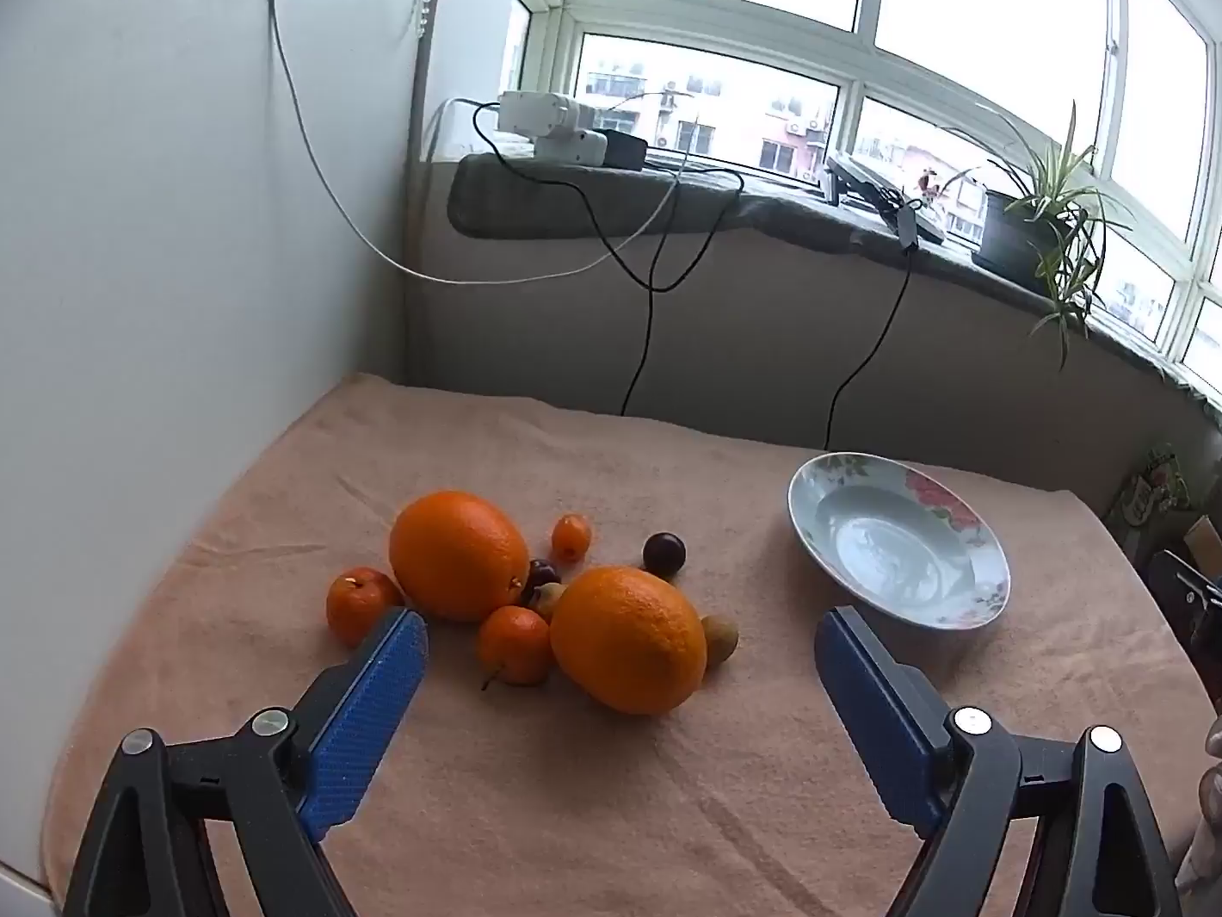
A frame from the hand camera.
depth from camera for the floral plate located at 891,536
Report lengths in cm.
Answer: around 35.8 centimeters
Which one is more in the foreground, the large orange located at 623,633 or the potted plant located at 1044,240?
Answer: the large orange
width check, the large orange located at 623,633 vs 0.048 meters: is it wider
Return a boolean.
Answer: true
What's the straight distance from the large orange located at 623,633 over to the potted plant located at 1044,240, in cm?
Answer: around 65.4 centimeters
